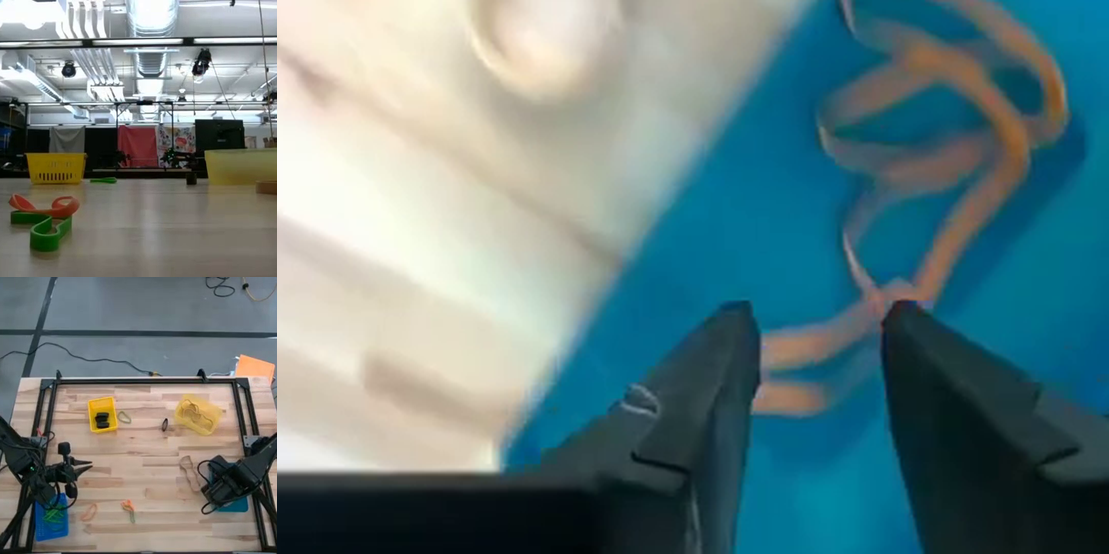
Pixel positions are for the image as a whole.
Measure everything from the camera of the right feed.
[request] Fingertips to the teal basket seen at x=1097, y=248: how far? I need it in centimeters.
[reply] 15.8
